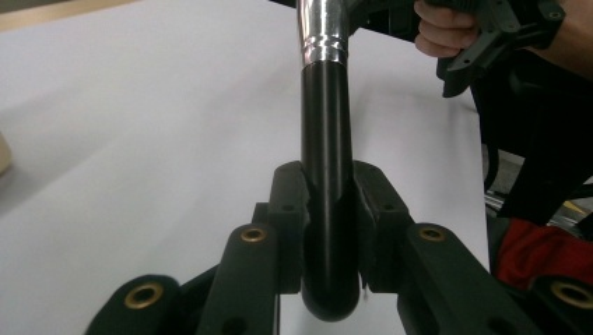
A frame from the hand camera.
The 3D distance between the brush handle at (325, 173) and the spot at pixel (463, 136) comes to 28.9 cm.
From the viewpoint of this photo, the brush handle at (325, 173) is 8.7 cm away.
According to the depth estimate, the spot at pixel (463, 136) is 31.9 cm from the camera.
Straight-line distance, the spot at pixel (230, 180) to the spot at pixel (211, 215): 3.3 cm.
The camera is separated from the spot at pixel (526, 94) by 36.1 cm.
